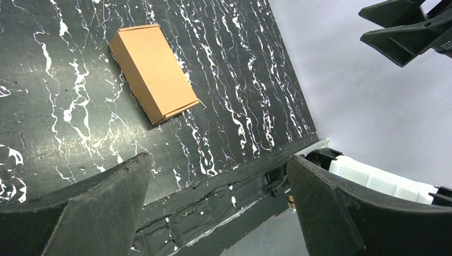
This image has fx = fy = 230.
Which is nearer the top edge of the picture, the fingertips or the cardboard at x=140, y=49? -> The cardboard at x=140, y=49.
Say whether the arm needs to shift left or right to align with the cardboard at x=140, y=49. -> Left.
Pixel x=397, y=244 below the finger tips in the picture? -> Yes.
